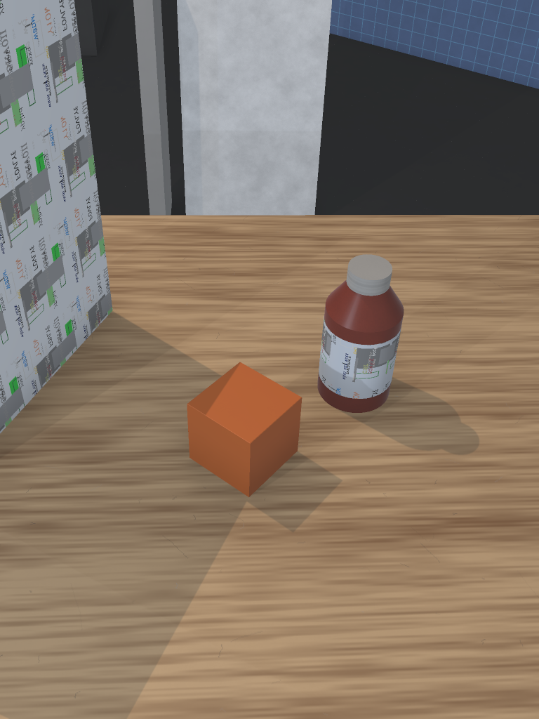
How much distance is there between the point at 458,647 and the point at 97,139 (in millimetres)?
2462

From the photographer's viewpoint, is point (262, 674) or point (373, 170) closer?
point (262, 674)

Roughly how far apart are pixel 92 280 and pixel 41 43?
19.3cm

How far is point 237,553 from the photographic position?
1.669ft

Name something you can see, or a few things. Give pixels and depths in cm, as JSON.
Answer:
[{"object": "bottle", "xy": [360, 337], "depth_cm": 55.5}]

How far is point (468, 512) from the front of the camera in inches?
21.22

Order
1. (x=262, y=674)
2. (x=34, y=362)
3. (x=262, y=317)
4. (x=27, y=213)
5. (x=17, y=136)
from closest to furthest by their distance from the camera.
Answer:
1. (x=262, y=674)
2. (x=17, y=136)
3. (x=27, y=213)
4. (x=34, y=362)
5. (x=262, y=317)

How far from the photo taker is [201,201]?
2245 millimetres

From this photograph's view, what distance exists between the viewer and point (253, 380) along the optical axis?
21.58 inches

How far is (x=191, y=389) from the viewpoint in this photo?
24.28 inches

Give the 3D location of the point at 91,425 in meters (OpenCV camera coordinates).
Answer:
(-0.129, 0.048, 0.585)

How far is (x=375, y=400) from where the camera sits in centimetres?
60.0

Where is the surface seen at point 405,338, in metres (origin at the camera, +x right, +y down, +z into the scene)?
(0.112, -0.017, 0.669)

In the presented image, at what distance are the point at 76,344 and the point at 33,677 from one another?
27.3 centimetres

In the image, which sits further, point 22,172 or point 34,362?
point 34,362

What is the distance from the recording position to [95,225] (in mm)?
617

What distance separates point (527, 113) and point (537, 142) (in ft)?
0.727

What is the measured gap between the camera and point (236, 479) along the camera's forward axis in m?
0.539
